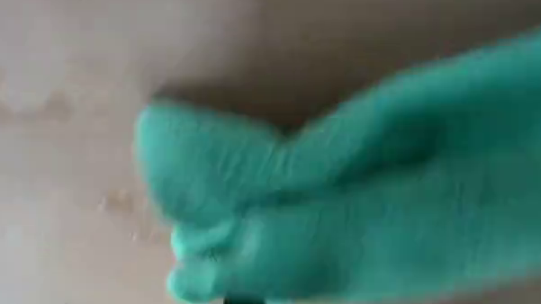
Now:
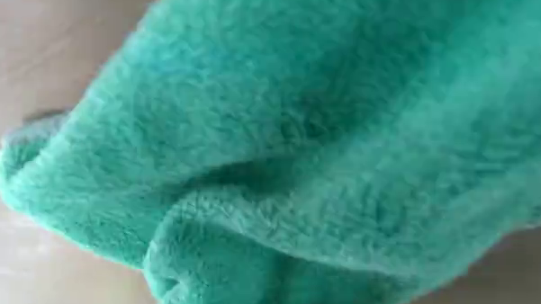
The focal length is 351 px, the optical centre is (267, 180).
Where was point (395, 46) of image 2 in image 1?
out of view
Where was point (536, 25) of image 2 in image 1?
out of view
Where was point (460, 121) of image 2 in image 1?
out of view
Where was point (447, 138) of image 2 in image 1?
out of view
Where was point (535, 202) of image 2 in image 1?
out of view
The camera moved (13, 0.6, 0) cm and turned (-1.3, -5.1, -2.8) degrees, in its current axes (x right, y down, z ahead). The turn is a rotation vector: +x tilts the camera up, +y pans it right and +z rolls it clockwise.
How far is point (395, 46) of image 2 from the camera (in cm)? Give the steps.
In image 1: out of view, so can't triangulate
Depth ≈ 7.0 cm
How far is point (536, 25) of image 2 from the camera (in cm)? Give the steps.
In image 1: out of view, so can't triangulate
Depth ≈ 6.2 cm
